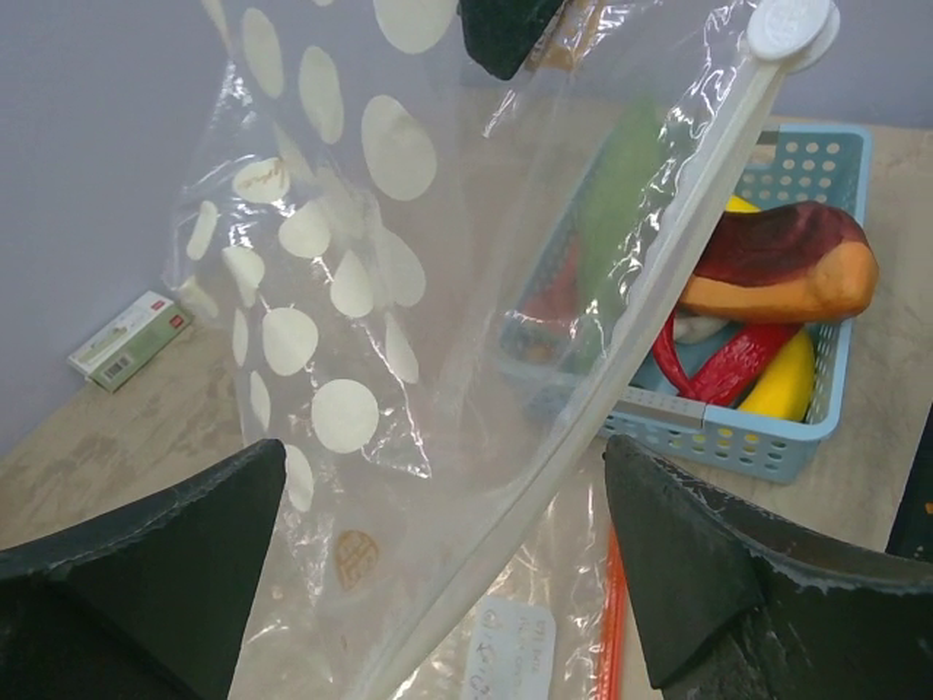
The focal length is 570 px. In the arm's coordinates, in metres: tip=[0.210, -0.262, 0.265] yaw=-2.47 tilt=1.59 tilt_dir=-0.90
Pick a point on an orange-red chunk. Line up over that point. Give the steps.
Orange-red chunk: at (787, 263)
Where the gripper would land: (566, 683)
Offset right in the image ≈ 0.174 m
Offset up in the image ≈ 0.199 m
Image right, in the arm's axes = (cos(yaw), sin(yaw)) = (cos(-2.47), sin(-2.47)) = (-0.783, -0.622)
Image up, in the arm's axes = (-sin(yaw), cos(yaw)) = (0.622, -0.783)
Move = offset right × image right + offset up × image up = 0.174 × (-0.783, -0.622) + 0.199 × (0.622, -0.783) = (-0.012, -0.264) m
New position = tip + move = (0.210, -0.262) + (-0.012, -0.264) = (0.198, -0.526) m
Length of the move = √((-0.012)² + (-0.264)²) = 0.264 m
Lined up already (within 0.02 m)? 0.264 ≥ 0.02, so no
